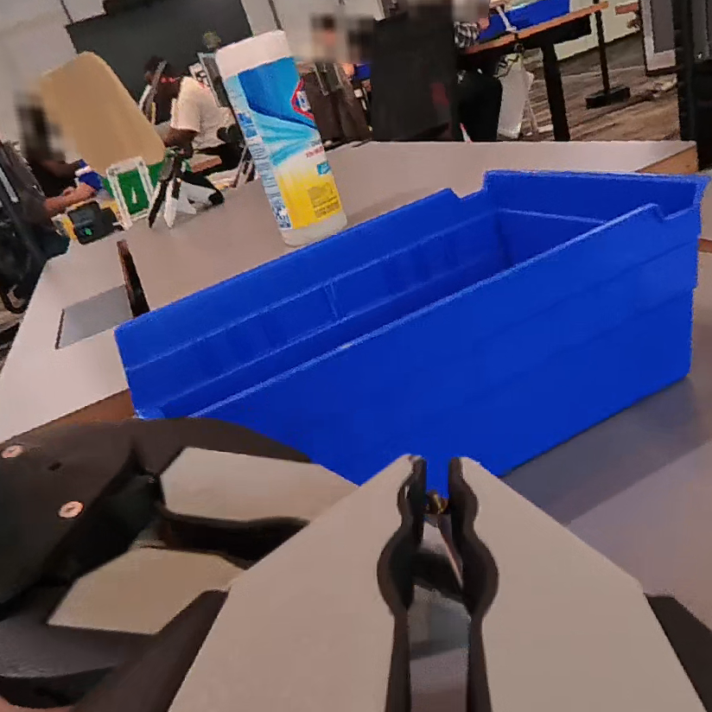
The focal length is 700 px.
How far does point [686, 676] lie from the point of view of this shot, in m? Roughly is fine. Approximately 0.07 m.
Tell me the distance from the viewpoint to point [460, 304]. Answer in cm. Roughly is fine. Point [460, 304] sits about 31 cm away.
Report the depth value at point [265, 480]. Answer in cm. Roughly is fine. Approximately 19 cm.
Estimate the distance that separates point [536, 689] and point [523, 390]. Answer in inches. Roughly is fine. That's roughly 11 in.
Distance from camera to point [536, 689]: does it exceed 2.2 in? Yes
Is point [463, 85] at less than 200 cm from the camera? No
